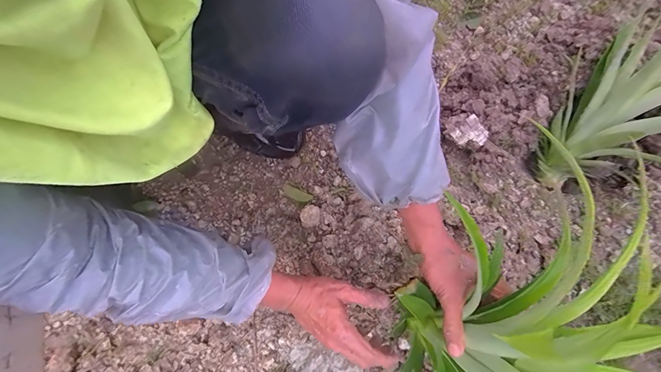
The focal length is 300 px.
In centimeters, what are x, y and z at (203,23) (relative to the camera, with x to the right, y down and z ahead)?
(-9.0, -11.5, 21.5)

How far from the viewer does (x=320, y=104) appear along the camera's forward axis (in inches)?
8.71

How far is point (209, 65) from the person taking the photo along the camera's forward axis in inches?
9.15

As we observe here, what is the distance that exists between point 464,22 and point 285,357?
76.2cm

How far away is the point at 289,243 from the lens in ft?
1.80

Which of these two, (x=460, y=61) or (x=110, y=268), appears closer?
(x=110, y=268)

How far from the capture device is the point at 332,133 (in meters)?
0.61

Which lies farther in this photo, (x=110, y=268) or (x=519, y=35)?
(x=519, y=35)

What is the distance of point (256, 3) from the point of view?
196 mm

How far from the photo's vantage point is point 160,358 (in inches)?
19.37

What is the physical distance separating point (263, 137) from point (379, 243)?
29.0 cm

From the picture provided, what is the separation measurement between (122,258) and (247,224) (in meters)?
0.27

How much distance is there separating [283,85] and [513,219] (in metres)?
0.53

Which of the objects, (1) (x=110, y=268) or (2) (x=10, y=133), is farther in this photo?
(1) (x=110, y=268)

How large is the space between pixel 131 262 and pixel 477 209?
519 millimetres

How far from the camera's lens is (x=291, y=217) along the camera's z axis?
1.863ft

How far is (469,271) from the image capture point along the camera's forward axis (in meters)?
0.35

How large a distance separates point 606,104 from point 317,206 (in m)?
0.53

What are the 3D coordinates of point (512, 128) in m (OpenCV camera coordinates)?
(0.349, -0.110, 0.580)

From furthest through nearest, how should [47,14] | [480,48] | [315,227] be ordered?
[480,48] > [315,227] > [47,14]

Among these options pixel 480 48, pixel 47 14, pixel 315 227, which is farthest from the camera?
pixel 480 48

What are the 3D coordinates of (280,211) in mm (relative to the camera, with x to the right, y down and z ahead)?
(-95, 49, 574)

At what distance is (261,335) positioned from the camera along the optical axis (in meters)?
0.50
